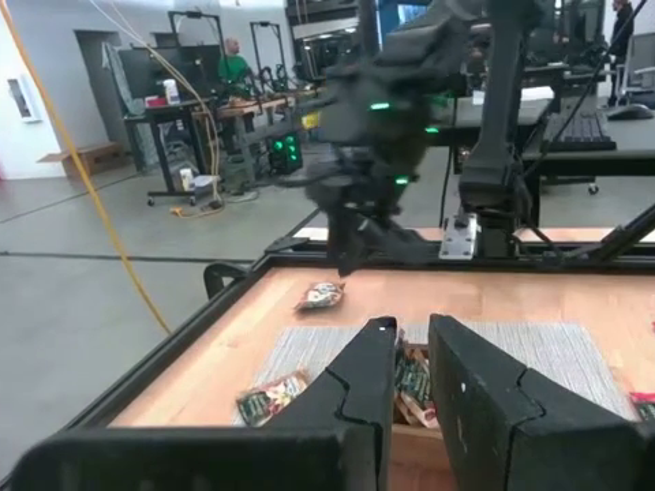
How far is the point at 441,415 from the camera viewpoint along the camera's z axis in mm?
90

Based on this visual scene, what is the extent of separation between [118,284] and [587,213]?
321.6cm

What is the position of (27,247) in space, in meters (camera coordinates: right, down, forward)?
(-2.657, 0.019, 4.146)

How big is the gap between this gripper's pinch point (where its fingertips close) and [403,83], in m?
0.33

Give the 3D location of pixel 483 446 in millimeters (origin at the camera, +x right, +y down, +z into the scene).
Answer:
(24, 31, 66)

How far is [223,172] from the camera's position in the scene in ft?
16.39

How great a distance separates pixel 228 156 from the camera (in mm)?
5061

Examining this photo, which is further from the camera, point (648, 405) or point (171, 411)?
point (171, 411)

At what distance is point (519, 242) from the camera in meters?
0.65

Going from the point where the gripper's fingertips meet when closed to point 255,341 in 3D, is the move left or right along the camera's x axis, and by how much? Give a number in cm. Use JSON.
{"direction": "left", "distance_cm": 10.6}

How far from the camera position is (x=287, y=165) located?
5.38m

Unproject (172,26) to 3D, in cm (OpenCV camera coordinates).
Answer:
(-165.7, -236.1, 490.6)

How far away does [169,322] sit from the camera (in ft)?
8.12

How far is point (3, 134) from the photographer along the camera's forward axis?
20.720 ft

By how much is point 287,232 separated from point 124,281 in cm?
119.5

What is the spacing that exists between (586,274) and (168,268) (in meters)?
3.04

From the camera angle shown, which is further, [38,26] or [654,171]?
[38,26]

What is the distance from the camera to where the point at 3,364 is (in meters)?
2.34

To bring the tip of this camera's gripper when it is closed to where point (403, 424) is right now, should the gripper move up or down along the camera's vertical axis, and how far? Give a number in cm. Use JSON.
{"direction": "down", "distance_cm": 11.7}

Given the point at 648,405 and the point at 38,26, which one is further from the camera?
the point at 38,26

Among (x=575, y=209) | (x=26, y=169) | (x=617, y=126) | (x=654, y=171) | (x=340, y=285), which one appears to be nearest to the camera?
(x=340, y=285)

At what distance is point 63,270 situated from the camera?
3.47m

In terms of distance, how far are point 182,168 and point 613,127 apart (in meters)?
4.46

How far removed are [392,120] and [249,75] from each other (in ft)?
17.18

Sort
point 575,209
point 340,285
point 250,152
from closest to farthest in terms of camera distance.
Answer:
point 340,285 < point 575,209 < point 250,152

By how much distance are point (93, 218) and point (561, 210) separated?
442.8 centimetres

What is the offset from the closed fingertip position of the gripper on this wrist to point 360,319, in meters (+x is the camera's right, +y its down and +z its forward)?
(0.024, 0.075, 0.454)
